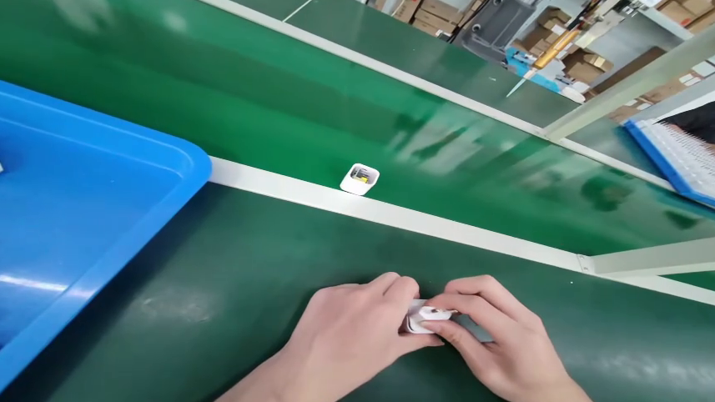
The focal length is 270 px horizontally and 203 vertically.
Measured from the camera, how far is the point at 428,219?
1.182 feet

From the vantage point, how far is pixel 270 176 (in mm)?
325

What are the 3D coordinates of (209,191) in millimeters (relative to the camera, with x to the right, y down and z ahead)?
(-155, -14, 298)

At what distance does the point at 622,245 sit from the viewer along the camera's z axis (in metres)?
1.462

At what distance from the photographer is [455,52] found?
34.56 inches

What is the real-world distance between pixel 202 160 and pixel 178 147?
27 millimetres

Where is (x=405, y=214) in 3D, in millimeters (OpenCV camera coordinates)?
(64, 24, 353)

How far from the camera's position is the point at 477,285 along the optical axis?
233 millimetres

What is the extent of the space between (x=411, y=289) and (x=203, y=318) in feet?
0.567

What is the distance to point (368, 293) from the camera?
22.1 cm

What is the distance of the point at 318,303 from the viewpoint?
23.3cm

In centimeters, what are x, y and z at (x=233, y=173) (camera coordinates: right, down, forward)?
(-13.7, -4.1, 31.3)

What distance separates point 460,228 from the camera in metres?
0.368

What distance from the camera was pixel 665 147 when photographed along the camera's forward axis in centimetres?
82.5
